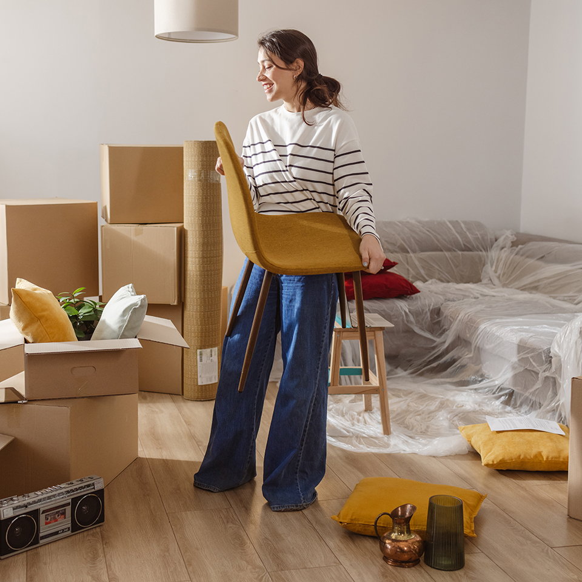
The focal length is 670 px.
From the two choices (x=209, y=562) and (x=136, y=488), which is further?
(x=136, y=488)

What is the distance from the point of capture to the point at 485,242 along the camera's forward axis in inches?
152

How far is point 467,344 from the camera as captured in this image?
10.00 ft

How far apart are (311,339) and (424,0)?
2789mm

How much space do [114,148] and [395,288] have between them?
146 centimetres

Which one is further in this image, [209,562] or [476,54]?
[476,54]

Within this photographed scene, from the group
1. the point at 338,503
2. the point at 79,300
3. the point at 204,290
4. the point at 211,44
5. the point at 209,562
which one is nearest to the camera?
the point at 209,562

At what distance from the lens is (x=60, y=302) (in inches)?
87.5

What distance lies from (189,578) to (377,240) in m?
0.93

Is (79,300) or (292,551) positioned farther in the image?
(79,300)

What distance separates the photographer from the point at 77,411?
184cm

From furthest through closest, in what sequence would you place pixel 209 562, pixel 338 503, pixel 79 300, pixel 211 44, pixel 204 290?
pixel 211 44
pixel 204 290
pixel 79 300
pixel 338 503
pixel 209 562

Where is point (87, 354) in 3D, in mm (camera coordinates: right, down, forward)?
(-556, 173, 1818)

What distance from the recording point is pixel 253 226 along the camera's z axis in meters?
1.61

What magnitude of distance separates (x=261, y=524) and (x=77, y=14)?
8.91ft

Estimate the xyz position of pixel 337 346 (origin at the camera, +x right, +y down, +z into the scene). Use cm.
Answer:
(18, 21, 257)

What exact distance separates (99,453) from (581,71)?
3179 mm

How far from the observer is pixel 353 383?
3.05 m

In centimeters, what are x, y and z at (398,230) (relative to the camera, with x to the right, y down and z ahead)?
(60, -34, 374)

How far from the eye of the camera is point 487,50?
396 centimetres

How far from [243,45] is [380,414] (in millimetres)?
2129

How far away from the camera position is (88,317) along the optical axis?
2156mm

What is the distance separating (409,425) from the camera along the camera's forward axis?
8.42ft
